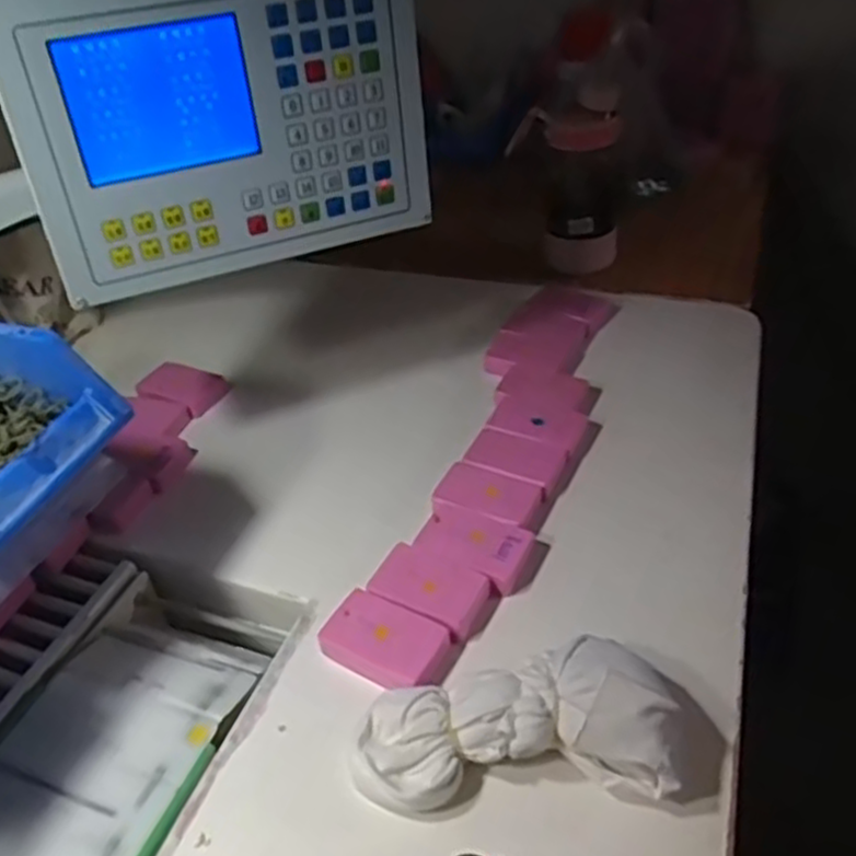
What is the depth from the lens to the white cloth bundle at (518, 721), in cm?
40.4
